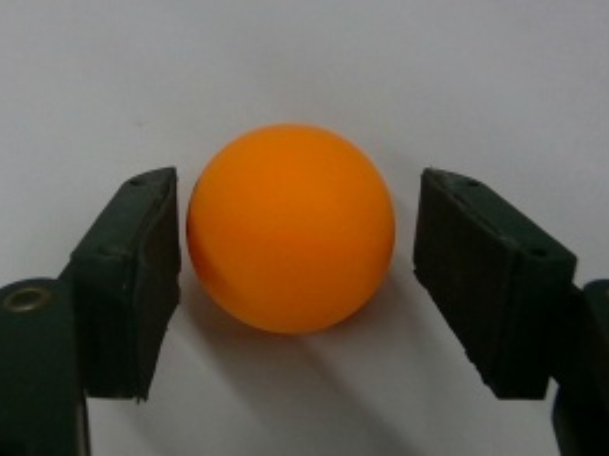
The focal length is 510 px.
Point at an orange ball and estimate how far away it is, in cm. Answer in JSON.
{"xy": [291, 226], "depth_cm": 7.8}
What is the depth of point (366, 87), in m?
0.134
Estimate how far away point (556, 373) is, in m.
0.068
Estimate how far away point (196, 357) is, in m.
0.107
